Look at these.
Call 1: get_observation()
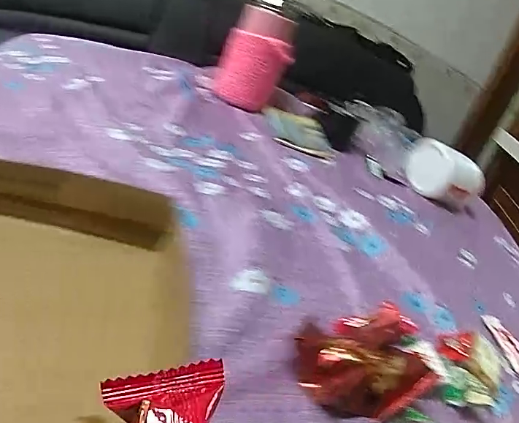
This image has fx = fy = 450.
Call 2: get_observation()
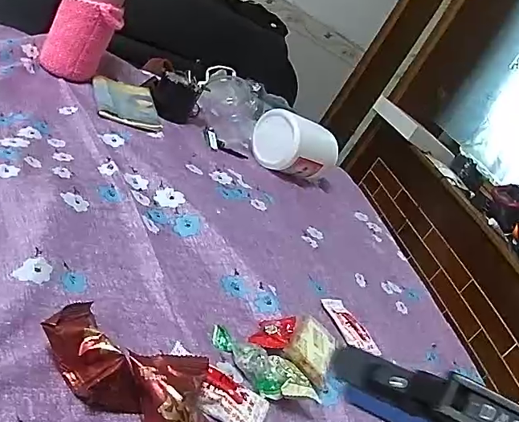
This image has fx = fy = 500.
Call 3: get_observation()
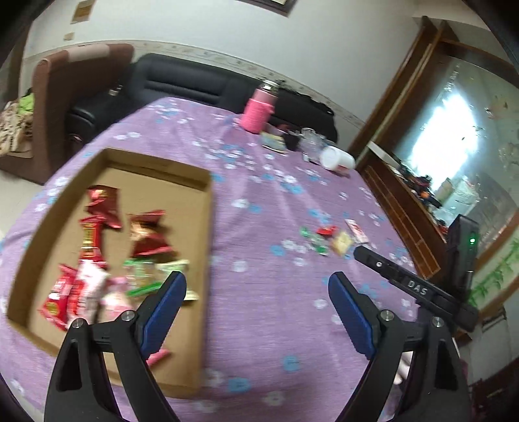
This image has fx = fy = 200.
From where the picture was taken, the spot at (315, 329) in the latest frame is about 0.234 m away.
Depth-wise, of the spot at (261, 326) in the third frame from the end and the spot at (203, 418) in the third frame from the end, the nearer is the spot at (203, 418) in the third frame from the end.
